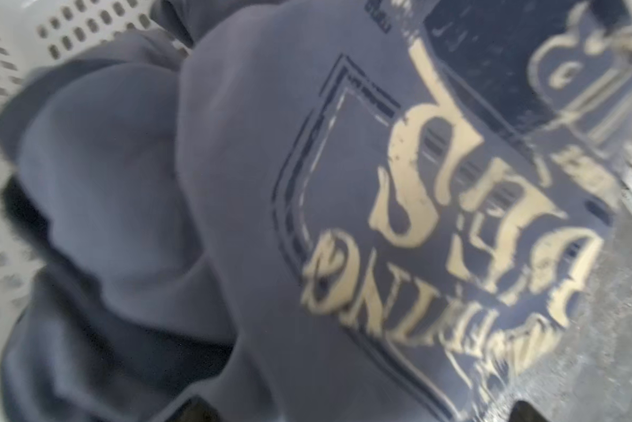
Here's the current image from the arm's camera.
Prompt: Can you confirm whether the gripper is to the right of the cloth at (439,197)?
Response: No

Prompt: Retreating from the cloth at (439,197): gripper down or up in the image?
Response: down

